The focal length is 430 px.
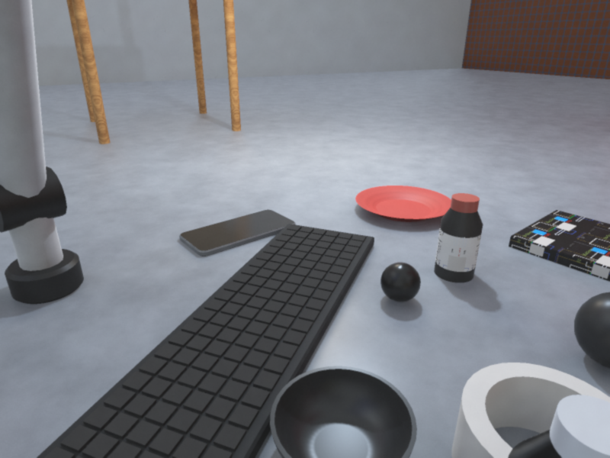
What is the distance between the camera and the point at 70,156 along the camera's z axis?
104.9 cm

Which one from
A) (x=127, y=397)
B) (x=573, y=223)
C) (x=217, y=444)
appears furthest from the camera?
(x=573, y=223)

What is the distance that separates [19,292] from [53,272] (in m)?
0.040

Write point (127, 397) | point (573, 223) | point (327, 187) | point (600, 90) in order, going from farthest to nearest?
point (600, 90), point (327, 187), point (573, 223), point (127, 397)

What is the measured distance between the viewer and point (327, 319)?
423mm

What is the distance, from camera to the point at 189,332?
400mm

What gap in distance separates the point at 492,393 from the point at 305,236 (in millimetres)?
334

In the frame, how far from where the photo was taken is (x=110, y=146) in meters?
1.152

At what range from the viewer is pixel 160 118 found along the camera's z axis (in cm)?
154.3

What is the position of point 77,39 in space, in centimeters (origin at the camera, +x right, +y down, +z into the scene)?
(-72.5, -60.4, 137.6)

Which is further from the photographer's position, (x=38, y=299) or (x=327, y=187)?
(x=327, y=187)

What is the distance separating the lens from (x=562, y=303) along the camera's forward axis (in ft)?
1.542

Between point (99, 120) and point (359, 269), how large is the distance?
36.74 inches

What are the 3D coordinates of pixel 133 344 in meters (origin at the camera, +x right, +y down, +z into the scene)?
(-0.162, 0.109, 0.407)

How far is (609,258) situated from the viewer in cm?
53.1

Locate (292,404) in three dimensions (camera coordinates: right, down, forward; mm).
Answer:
(-9, 129, 316)

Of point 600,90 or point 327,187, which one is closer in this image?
point 327,187

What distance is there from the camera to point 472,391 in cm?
28.9

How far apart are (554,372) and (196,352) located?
10.94 inches

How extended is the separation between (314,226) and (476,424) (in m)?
0.426

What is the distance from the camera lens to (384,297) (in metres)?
0.481

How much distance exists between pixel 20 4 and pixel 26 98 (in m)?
0.077
